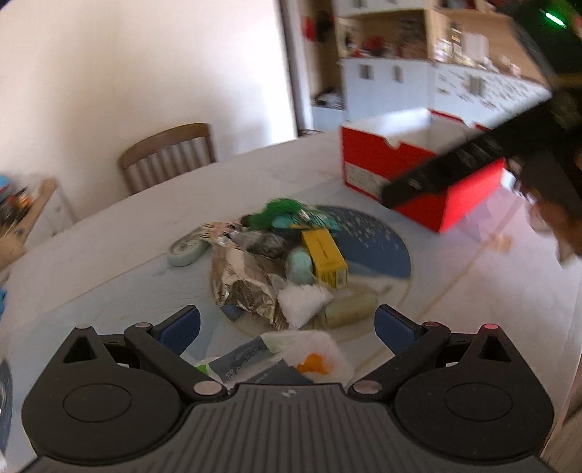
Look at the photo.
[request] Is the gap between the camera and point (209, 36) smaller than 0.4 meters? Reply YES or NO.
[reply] NO
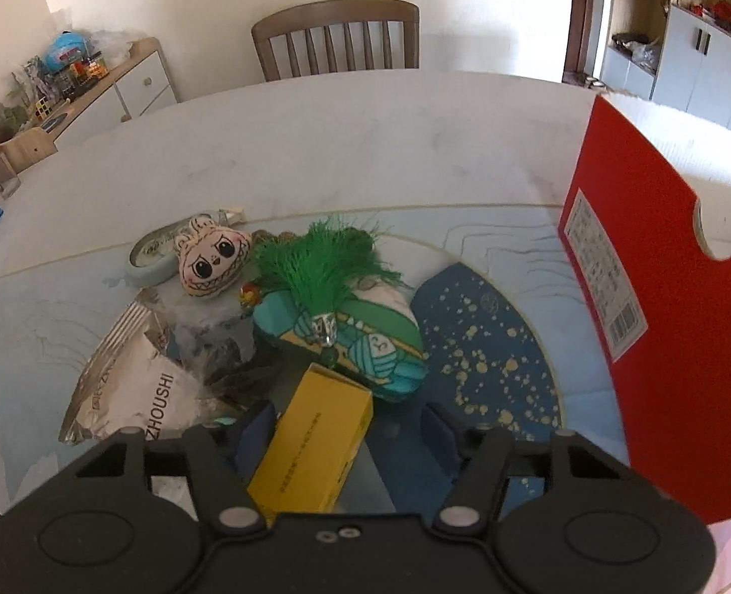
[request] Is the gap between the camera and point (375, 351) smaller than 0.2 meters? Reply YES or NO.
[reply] YES
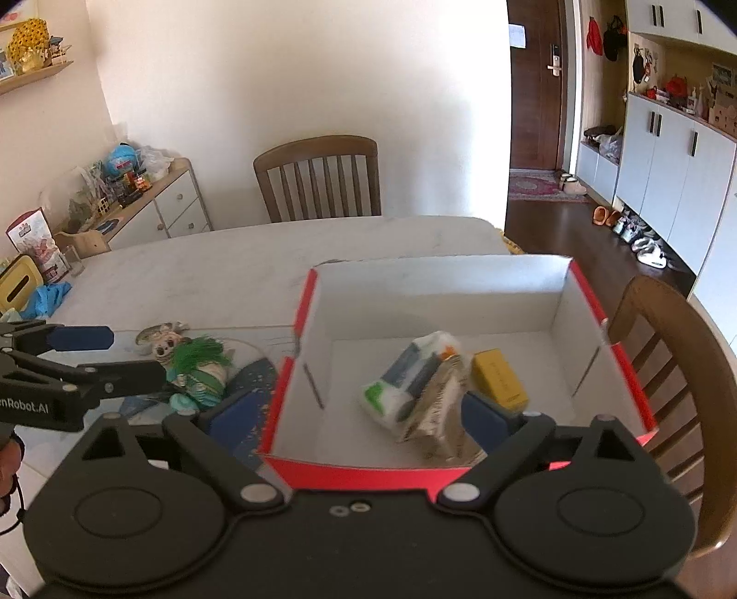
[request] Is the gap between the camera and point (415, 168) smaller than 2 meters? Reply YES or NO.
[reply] YES
